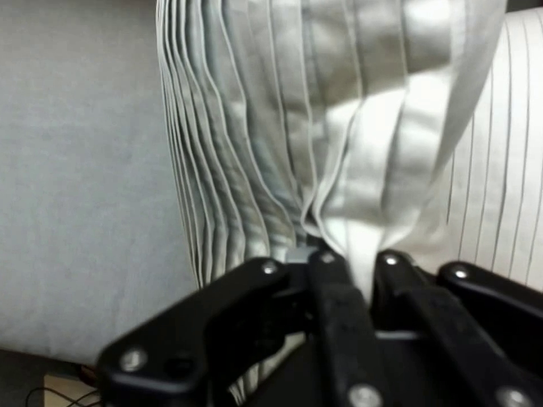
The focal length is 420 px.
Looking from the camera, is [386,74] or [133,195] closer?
[386,74]

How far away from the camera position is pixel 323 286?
10.8 centimetres

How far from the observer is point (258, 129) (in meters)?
0.14

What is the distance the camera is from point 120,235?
20.33 inches

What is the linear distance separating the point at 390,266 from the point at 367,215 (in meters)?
0.02

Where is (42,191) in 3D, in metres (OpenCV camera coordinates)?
(-0.282, -0.015, 0.502)

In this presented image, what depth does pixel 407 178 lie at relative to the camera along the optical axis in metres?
0.13

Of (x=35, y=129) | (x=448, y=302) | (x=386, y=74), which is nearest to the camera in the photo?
(x=448, y=302)

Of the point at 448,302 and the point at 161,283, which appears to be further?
the point at 161,283

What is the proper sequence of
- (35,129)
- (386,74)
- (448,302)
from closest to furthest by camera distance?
1. (448,302)
2. (386,74)
3. (35,129)

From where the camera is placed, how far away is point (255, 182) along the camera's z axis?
15.3 centimetres

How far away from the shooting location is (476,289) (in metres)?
0.12

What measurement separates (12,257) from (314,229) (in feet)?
1.70

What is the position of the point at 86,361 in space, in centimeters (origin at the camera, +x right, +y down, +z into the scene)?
(-25.9, 22.2, 57.4)

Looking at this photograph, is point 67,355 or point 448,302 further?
point 67,355

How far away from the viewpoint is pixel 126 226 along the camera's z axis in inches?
20.20

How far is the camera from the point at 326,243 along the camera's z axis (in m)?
0.14

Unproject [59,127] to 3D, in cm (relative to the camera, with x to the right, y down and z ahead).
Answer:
(-25.0, -9.0, 48.2)

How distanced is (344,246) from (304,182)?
2.6 cm

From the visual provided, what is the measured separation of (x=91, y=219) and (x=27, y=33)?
0.732 feet

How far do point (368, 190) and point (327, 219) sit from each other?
0.054 feet

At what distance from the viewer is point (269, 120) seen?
14.1cm

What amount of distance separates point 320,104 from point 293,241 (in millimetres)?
51
